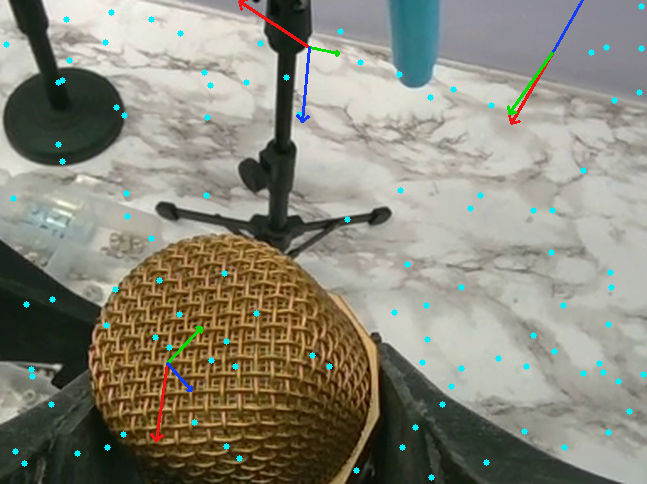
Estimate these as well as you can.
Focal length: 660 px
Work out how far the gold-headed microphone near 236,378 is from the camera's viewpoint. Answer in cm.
Depth: 10.8 centimeters.
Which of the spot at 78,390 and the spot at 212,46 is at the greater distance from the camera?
The spot at 212,46, I'd say.
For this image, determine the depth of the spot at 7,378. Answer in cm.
46.6 centimeters from the camera.
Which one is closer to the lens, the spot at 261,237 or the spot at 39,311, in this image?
It looks like the spot at 39,311 is nearer.
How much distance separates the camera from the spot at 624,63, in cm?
67.6 centimeters.
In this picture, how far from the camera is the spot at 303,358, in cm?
Its depth is about 11.1 centimeters.
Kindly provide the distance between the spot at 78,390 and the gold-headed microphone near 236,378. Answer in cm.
2.9 centimeters
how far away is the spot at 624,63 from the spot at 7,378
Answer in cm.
My estimate is 63.3 centimeters.
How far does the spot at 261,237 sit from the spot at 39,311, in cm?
~29.7 centimeters
